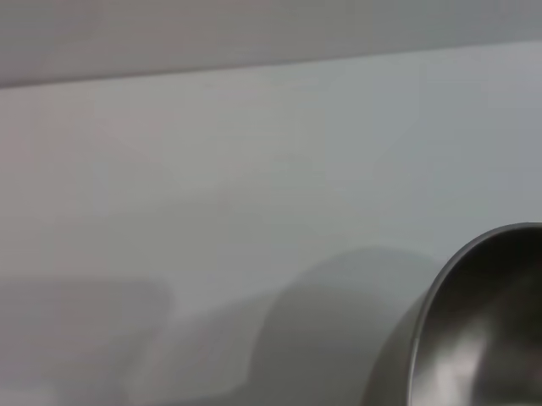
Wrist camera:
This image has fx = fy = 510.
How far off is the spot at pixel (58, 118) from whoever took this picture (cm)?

The camera is 37.1 cm from the spot at pixel (58, 118).

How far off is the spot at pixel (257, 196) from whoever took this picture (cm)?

The camera is 37.3 cm from the spot at pixel (257, 196).

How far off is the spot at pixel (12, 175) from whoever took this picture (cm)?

The camera is 34.0 cm from the spot at pixel (12, 175).

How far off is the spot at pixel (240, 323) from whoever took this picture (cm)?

The camera is 31.9 cm from the spot at pixel (240, 323).

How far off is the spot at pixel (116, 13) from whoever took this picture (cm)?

The camera is 34.7 cm from the spot at pixel (116, 13).

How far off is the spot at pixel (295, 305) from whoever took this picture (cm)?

The camera is 33.0 cm from the spot at pixel (295, 305).

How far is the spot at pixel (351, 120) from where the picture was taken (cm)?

About 42.8 cm.

